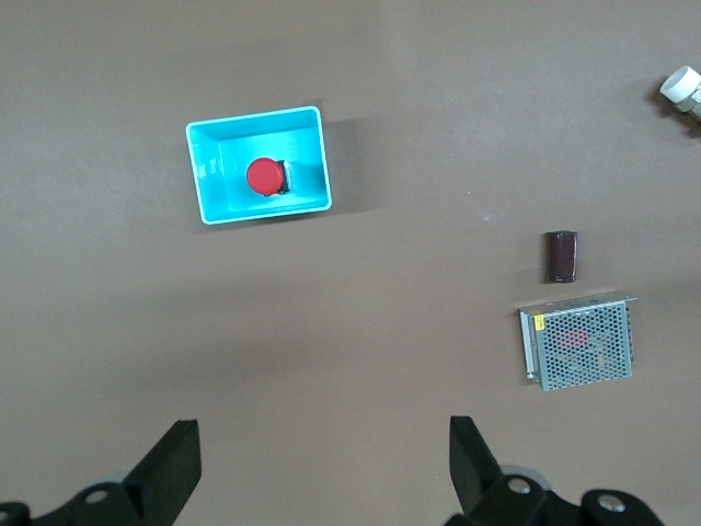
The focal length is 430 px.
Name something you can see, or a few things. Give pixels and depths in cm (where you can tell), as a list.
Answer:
- cyan box (263, 210)
- red button (263, 176): 44.4 cm

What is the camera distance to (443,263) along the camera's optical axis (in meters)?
0.54

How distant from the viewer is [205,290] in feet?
1.80

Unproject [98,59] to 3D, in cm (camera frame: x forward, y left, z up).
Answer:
(50.3, 30.6, 24.9)

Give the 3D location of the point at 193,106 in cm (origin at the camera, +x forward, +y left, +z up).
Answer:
(51.0, 19.4, 19.4)

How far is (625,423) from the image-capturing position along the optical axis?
0.56 meters

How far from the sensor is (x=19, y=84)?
0.51 m

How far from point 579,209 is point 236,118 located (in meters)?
0.42

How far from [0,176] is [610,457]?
87.9 cm

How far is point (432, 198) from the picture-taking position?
52.2cm

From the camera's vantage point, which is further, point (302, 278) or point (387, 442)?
point (387, 442)

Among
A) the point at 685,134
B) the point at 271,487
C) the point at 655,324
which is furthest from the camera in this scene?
the point at 271,487

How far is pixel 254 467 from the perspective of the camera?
0.59m

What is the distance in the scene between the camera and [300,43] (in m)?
0.49

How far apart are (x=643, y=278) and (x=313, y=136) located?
44.9 centimetres

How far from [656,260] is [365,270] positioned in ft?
1.20

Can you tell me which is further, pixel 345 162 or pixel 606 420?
pixel 606 420

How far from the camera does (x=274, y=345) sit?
0.56 meters
